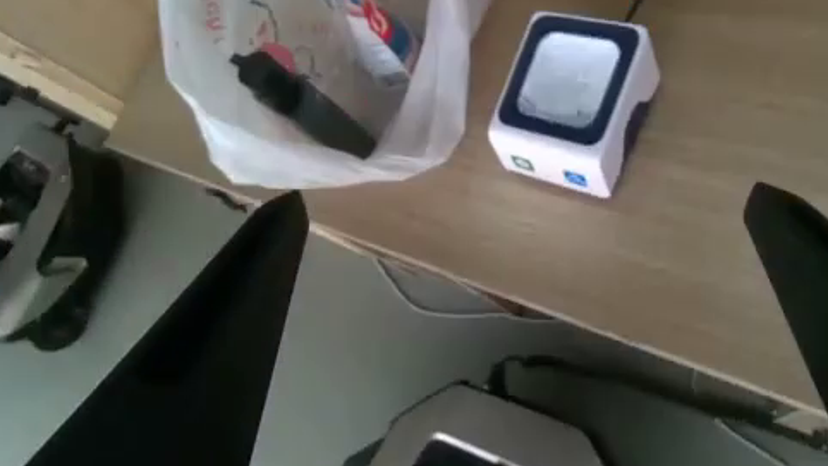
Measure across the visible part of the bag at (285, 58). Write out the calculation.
Physical size ≈ 22.4 cm
Opposite edges: (164, 58), (468, 58)
Apparent size = 468 - 164 = 304 px
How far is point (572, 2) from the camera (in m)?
0.510
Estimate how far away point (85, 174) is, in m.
1.619
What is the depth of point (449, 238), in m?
0.469
